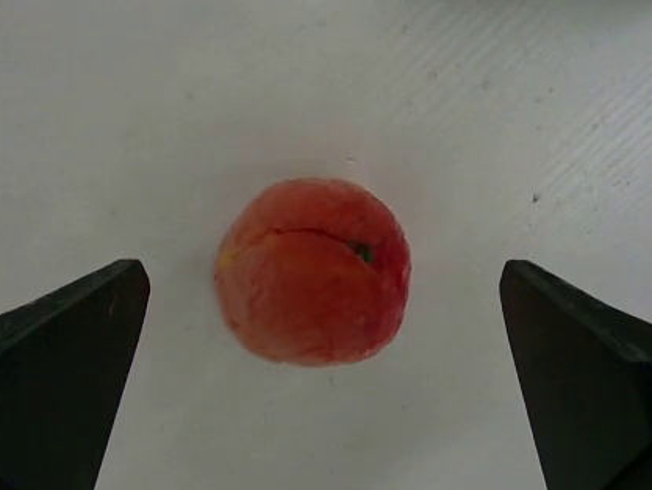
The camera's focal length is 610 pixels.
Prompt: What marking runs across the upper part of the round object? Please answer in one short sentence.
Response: A dark, curved crease runs across it towards a small green spot.

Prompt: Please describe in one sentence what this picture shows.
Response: A reddish, peach-like fruit rests on a pale surface between two dark gripper fingers.

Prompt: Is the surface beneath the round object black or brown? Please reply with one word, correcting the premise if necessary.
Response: White

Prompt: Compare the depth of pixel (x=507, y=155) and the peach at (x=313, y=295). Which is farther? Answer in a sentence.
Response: Measured from the camera, the farther of pixel (x=507, y=155) and the peach at (x=313, y=295) is pixel (x=507, y=155).

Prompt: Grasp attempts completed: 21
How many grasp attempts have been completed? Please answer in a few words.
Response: 21 grasp attempts

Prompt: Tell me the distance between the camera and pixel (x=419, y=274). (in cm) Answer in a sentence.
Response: The image puts pixel (x=419, y=274) at a depth of 24.5 cm.

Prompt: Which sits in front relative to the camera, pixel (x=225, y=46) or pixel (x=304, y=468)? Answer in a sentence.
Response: Measured from the camera, the closer of pixel (x=225, y=46) and pixel (x=304, y=468) is pixel (x=225, y=46).

